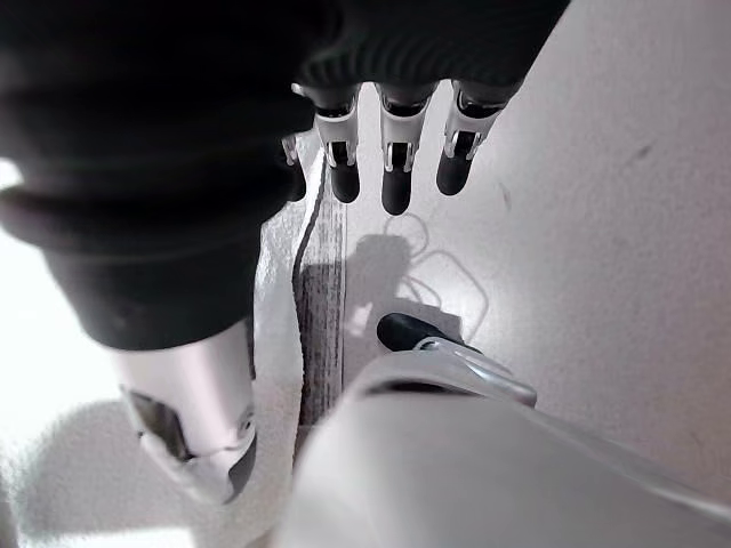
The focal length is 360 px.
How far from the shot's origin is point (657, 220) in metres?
0.559

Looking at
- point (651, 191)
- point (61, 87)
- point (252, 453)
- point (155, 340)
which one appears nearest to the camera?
point (61, 87)

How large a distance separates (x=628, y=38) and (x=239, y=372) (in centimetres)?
78.5

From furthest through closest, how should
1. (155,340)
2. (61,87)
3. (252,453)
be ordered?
(252,453) > (155,340) > (61,87)

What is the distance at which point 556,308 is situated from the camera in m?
0.571

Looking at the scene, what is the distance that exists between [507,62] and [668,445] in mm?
720

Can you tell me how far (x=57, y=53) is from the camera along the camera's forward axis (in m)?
0.043

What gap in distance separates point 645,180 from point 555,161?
0.142 metres

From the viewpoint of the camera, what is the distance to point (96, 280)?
5.7 cm

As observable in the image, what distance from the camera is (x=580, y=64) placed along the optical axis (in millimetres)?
560

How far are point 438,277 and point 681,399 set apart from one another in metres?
0.414

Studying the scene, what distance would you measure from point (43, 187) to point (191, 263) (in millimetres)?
22

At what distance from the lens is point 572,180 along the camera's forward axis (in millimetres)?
565

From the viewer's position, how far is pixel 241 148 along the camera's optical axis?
0.199 feet

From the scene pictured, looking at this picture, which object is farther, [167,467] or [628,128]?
[628,128]

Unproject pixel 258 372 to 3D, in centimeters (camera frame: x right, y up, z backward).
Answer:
(-10.7, -9.7, -42.7)

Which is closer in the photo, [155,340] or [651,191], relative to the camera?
[155,340]

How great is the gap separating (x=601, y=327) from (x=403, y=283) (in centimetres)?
31.3

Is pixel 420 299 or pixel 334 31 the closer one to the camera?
pixel 334 31

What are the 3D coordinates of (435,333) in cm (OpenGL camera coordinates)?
(13.6, -6.7, -56.2)

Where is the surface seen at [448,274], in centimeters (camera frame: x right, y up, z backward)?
(16.2, 2.7, -58.4)

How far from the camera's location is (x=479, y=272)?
57.9 centimetres

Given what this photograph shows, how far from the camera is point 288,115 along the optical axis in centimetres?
6.6
